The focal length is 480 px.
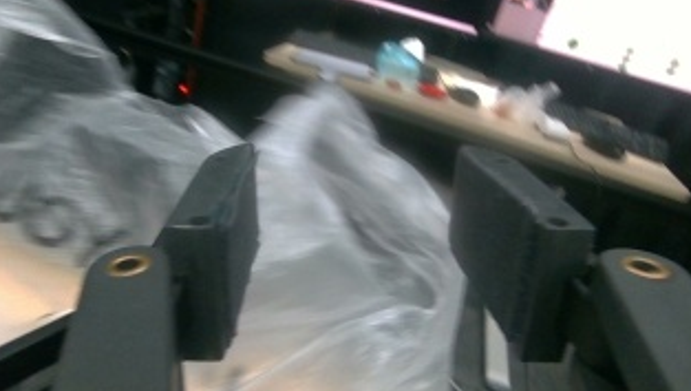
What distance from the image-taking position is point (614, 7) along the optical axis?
4.023 ft

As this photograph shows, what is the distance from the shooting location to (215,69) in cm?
101.2

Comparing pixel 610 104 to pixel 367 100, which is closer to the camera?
pixel 367 100

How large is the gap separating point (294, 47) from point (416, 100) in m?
0.365

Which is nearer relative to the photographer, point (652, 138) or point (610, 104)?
point (652, 138)

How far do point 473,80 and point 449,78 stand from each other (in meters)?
0.094

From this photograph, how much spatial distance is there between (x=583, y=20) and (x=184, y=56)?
40.16 inches

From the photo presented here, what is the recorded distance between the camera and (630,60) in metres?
1.249

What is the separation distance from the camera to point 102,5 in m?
1.397

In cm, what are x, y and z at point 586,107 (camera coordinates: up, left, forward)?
(26.3, -70.9, 144.5)

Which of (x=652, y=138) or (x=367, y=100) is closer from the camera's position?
(x=367, y=100)

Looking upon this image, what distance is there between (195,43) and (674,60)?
64.20 inches

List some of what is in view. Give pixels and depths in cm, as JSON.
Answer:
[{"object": "cluttered desk", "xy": [513, 127], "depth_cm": 113.5}]

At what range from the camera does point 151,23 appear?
1.837 metres

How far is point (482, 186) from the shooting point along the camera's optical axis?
95mm

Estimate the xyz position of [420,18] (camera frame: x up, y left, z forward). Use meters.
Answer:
(0.522, -0.220, 1.404)

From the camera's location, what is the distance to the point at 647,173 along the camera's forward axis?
3.548 feet

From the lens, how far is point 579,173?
3.288 ft
